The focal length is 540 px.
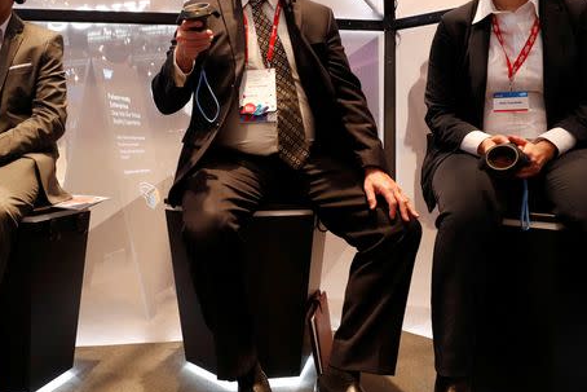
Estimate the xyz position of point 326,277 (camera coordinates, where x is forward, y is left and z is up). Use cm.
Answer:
(289, -17, -43)

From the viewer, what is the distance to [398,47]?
2.78m

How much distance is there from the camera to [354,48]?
9.25 feet

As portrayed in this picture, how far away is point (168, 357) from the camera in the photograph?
7.62ft

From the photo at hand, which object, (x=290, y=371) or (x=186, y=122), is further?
(x=186, y=122)

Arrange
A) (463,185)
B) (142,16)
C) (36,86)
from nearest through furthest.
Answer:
(463,185) → (36,86) → (142,16)

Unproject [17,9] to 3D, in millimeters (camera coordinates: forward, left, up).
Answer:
(2424, 1268, 856)

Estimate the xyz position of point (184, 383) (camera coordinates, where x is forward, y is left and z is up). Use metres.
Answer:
(2.05, 0.42, -0.71)

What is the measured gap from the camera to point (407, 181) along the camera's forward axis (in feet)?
9.24

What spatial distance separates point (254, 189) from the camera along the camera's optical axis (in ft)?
5.88

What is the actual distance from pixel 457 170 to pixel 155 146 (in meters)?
1.53

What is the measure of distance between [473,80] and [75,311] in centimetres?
171

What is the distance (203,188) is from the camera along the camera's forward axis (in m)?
1.74

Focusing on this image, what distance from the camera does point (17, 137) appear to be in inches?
72.7

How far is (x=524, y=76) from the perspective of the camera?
1.78 m

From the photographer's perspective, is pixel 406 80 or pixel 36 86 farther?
pixel 406 80

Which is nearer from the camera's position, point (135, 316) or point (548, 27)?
point (548, 27)

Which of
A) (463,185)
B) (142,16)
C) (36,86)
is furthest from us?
(142,16)

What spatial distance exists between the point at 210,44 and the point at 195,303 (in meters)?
0.94

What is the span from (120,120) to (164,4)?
601 millimetres

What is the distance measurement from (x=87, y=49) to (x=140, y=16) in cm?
30

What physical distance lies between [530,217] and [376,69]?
143 cm

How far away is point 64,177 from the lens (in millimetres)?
2521
